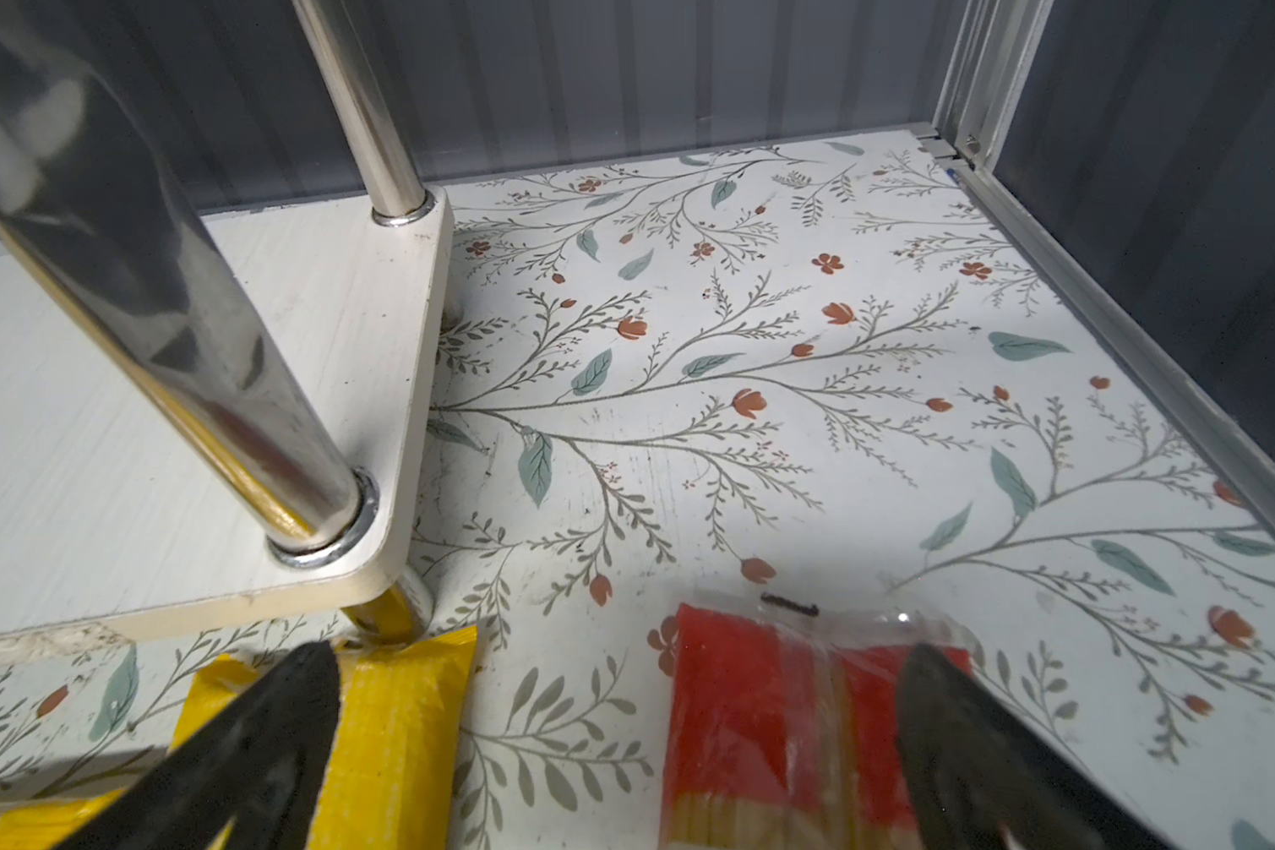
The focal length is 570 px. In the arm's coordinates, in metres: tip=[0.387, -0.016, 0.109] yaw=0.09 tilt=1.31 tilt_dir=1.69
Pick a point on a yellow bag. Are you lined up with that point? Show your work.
Yellow bag: pixel (405, 700)
Where the gripper would land if it went straight down: (640, 822)
Gap right in the picture ≈ -0.067 m
Gap up in the picture ≈ 0.025 m
Picture right, in the arm's axes = (cos(yaw), sin(yaw)) = (cos(0.09), sin(0.09)) = (0.996, 0.090)
Picture up, in the arm's axes = (-sin(yaw), cos(yaw)) = (-0.090, 0.996)
Move = gap right × picture right + gap up × picture up = -0.067 × (0.996, 0.090) + 0.025 × (-0.090, 0.996) = (-0.069, 0.019) m
Target = tip + move = (0.387, -0.016) + (-0.069, 0.019) = (0.318, 0.003) m
Distance to move = √((-0.069)² + 0.019²) = 0.072 m
Lined up (within 0.02 m)? 0.072 ≥ 0.02, so no
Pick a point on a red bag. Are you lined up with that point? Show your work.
Red bag: pixel (748, 700)
Where the gripper would land if it went straight down: (640, 822)
Gap right in the picture ≈ 0.032 m
Gap up in the picture ≈ 0.020 m
Picture right, in the arm's axes = (cos(yaw), sin(yaw)) = (cos(0.09), sin(0.09)) = (0.996, 0.090)
Picture up, in the arm's axes = (-sin(yaw), cos(yaw)) = (-0.090, 0.996)
Move = gap right × picture right + gap up × picture up = 0.032 × (0.996, 0.090) + 0.020 × (-0.090, 0.996) = (0.030, 0.023) m
Target = tip + move = (0.387, -0.016) + (0.030, 0.023) = (0.417, 0.007) m
Distance to move = √(0.030² + 0.023²) = 0.038 m
Lined up (within 0.02 m)? 0.038 ≥ 0.02, so no
